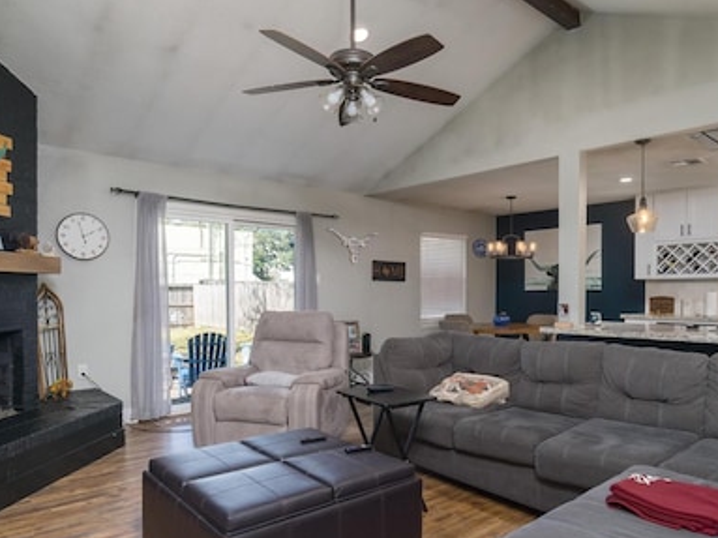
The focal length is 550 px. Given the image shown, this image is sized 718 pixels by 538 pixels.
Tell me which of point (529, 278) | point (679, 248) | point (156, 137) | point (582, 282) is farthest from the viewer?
point (529, 278)

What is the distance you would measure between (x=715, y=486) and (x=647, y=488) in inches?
17.3

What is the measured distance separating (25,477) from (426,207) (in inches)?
228

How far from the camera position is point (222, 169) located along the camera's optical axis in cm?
586

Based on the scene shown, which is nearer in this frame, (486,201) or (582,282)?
(582,282)

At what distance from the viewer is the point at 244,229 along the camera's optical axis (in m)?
6.19

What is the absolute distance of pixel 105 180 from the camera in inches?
208

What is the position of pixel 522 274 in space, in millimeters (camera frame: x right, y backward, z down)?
(2681, -8764, 90)

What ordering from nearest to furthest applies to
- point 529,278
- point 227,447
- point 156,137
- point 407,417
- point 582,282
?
point 227,447 < point 407,417 < point 582,282 < point 156,137 < point 529,278

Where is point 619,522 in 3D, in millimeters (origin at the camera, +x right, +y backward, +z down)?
(874, -1762, 846)

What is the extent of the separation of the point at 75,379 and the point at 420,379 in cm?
313

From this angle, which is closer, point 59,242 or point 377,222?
point 59,242

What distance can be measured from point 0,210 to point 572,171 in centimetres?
432

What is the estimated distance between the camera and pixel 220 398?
416cm

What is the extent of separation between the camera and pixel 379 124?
563 centimetres

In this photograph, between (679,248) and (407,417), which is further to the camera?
(679,248)

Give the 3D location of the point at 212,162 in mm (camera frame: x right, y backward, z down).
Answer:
(-1437, -5686, -1071)

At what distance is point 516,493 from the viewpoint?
9.75 ft

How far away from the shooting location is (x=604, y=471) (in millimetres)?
2516

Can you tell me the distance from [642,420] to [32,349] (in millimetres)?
4230

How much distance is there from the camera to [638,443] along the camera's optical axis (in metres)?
2.62

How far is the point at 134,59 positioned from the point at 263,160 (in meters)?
1.76

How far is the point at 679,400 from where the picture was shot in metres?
2.88
